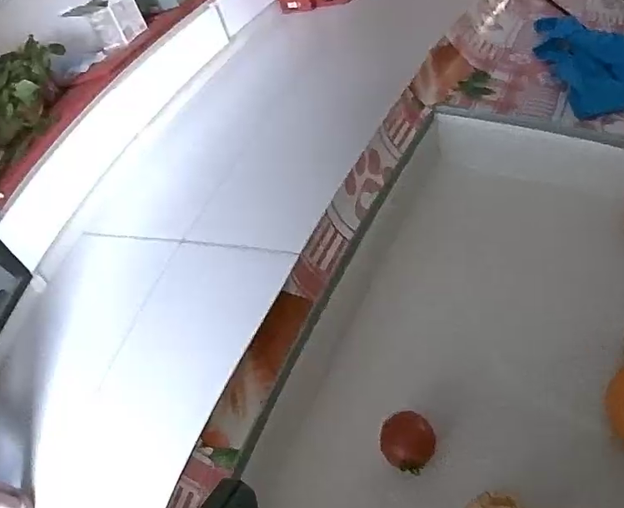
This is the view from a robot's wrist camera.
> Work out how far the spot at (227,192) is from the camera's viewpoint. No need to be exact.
About 128 cm.
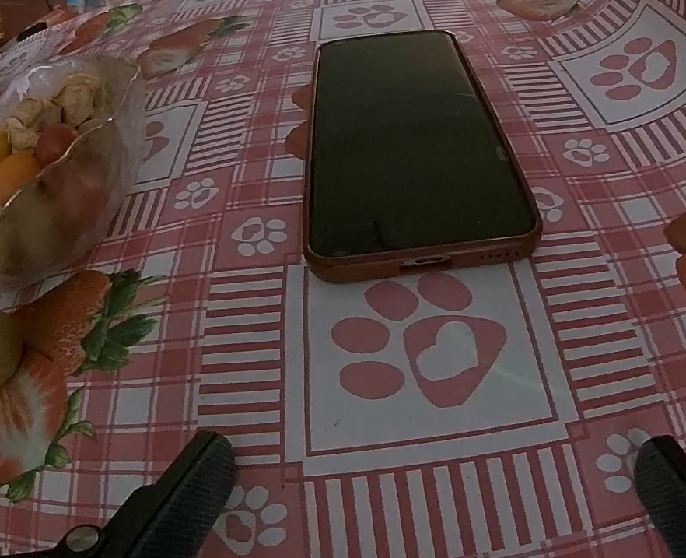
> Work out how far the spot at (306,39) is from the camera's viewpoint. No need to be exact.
About 27 cm.
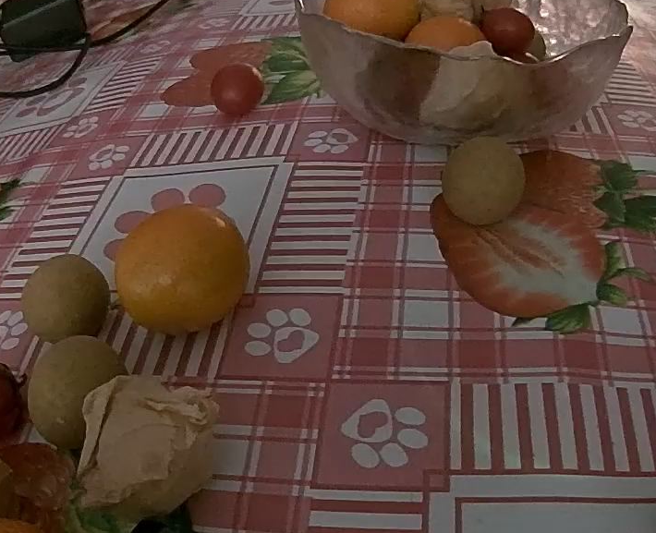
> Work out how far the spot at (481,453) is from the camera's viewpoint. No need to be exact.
About 11 cm.
